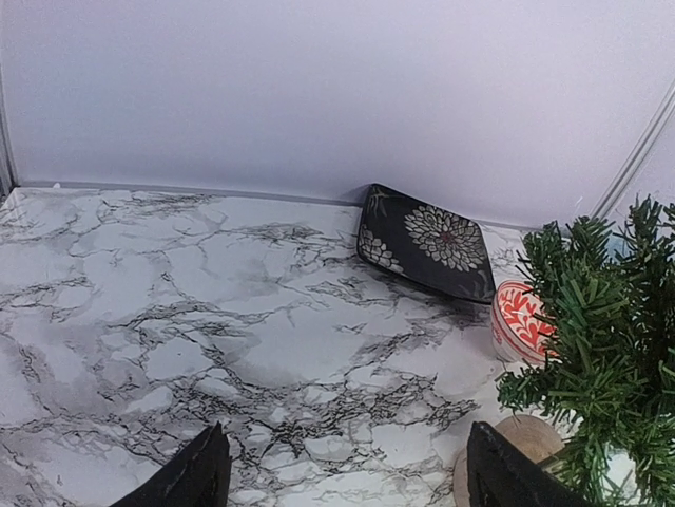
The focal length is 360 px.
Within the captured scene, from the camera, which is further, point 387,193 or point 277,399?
point 387,193

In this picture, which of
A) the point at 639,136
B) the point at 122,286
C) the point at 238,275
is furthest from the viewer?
the point at 639,136

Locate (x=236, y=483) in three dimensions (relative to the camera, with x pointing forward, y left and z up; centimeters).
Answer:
(21.4, 7.7, -16.0)

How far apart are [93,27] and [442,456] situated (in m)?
0.578

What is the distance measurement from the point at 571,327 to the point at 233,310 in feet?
0.928

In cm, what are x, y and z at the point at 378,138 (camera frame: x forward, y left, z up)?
(49.0, -4.9, 17.4)

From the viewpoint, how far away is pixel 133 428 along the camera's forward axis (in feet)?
0.705

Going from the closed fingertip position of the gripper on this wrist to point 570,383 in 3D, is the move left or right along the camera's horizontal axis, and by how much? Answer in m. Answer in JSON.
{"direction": "right", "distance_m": 0.099}

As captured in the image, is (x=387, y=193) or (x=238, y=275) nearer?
(x=238, y=275)

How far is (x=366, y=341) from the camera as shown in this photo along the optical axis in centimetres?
34.8

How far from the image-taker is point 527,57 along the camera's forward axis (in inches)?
17.09

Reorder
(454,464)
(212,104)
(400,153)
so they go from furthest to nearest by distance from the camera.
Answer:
1. (400,153)
2. (212,104)
3. (454,464)

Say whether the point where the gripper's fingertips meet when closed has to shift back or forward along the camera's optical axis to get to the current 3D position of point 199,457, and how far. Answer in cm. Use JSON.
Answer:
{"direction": "back", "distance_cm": 1.9}

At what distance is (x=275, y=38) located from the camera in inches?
14.10

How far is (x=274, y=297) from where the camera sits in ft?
1.163

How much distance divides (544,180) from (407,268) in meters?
0.414

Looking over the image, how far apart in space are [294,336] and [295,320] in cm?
1.9

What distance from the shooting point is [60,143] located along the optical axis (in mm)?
355

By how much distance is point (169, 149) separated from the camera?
41.9 centimetres

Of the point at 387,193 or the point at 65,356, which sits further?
the point at 387,193

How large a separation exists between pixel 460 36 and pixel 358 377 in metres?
0.442

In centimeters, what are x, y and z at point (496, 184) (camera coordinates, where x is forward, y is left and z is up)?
(60.5, -28.0, 14.0)

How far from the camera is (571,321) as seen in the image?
0.134 m

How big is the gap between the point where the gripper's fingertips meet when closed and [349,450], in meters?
0.194

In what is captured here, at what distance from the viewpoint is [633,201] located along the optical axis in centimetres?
66.4

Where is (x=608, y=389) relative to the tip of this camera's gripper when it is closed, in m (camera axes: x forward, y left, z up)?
(0.016, -0.105, 0.002)

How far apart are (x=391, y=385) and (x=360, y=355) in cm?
4.2
